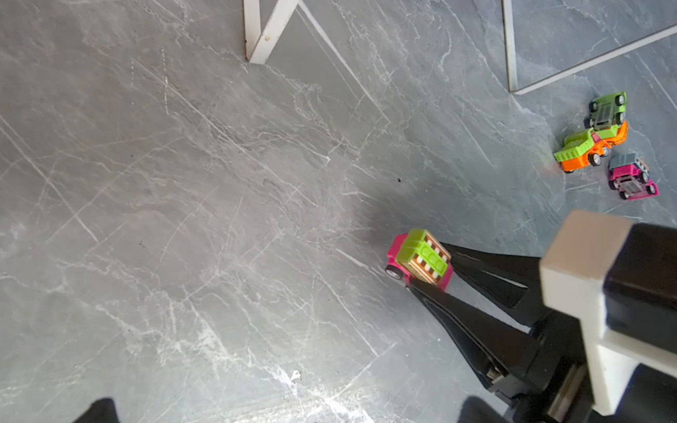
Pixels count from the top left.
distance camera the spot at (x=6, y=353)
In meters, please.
Roughly 0.165 m.
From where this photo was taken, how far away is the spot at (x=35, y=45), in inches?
Roughly 7.2 in.
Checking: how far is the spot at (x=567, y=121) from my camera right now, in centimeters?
Roughly 44.2 cm.
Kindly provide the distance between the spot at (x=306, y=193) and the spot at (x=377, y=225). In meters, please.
Roughly 0.067 m.
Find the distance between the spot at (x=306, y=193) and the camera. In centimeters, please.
Roughly 26.4 cm.
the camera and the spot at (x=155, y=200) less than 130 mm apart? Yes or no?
No.
